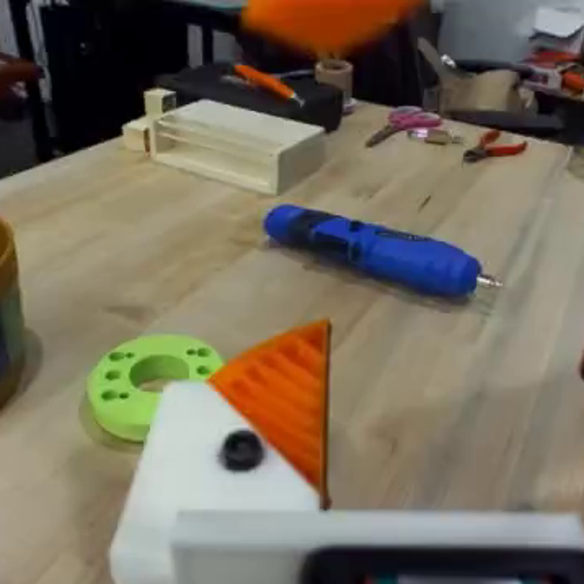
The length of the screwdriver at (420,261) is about 22.5 centimeters.
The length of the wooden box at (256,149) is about 21.5 centimeters.
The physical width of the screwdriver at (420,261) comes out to 4.3 centimeters.
